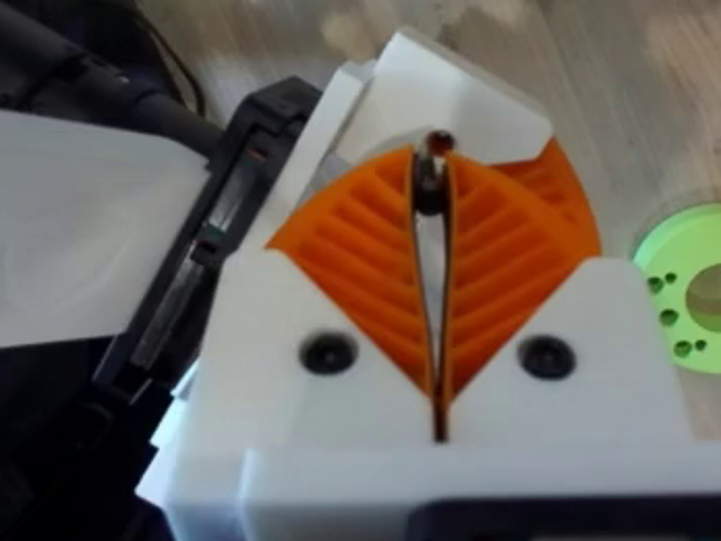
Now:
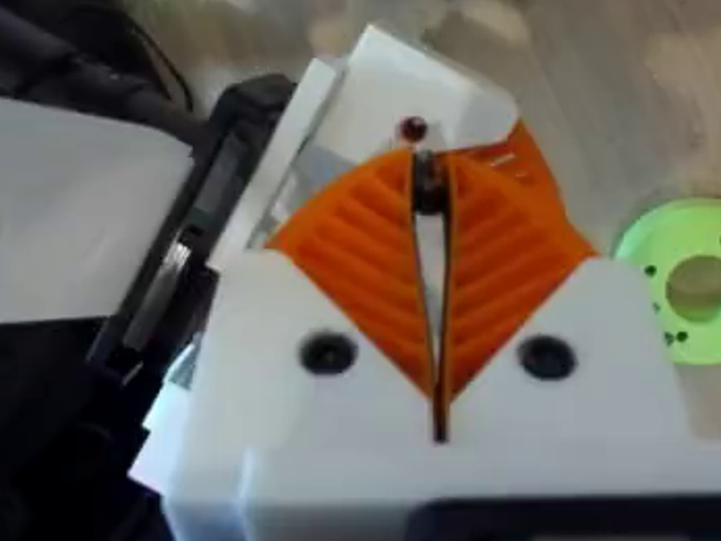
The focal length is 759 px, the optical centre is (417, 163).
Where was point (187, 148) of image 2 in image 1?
[202, 160]
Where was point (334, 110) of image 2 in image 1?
[357, 120]
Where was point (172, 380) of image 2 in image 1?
[180, 395]
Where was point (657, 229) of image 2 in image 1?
[678, 235]
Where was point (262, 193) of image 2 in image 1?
[280, 208]
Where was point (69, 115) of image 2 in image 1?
[80, 129]
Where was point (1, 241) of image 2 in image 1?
[7, 265]
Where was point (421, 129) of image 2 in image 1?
[447, 141]
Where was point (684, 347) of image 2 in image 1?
[703, 356]
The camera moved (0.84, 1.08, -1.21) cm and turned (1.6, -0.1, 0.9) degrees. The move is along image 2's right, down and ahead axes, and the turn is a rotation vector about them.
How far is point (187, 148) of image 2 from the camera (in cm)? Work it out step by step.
Same point in image 1: (202, 160)
Lens distortion: small
With the camera's turn undone = (202, 160) rotated by (-1.6, 0.1, -0.9) degrees = (204, 185)
Parallax in y = 185 − 148 = 37 px
Pixels from centre = 185 − 163 = 22 px
Depth = (focal length × move down − pixels from centre × move ahead) ÷ parallax = (759 × 1.08 − 22 × (-1.21)) ÷ 37 = (819.72 − (-26.62)) ÷ 37 = 846.34 ÷ 37 = 22.9 cm
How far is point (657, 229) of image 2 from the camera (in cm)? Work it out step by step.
Same point in image 1: (678, 235)
Lens distortion: small
With the camera's turn undone = (678, 235) rotated by (-1.6, 0.1, -0.9) degrees = (682, 252)
Parallax in x = 682 − 657 = 25 px
Pixels from centre = 682 − 417 = 265 px
Depth = (focal length × move right − pixels from centre × move ahead) ÷ parallax = (759 × 0.84 − 265 × (-1.21)) ÷ 25 = (637.56 − (-320.65)) ÷ 25 = 958.21 ÷ 25 = 38.3 cm
